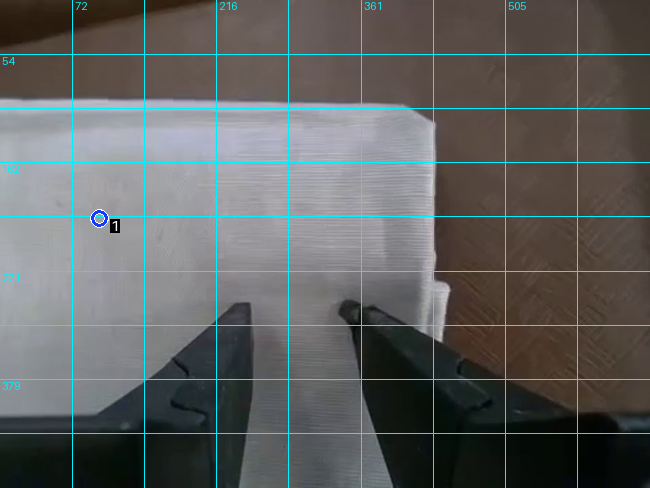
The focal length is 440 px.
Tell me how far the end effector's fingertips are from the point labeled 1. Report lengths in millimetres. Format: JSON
{"value_mm": 68}
